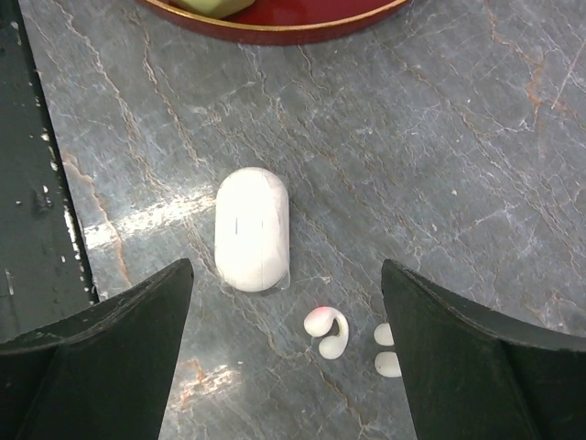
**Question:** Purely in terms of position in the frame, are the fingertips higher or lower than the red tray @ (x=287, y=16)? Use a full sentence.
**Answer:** The fingertips are lower in the frame.

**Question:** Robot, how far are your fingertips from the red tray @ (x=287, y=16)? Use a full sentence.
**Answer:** The straight-line distance between the gripper tips and the red tray is 16.9 cm.

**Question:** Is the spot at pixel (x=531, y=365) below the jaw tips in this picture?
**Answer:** Yes.

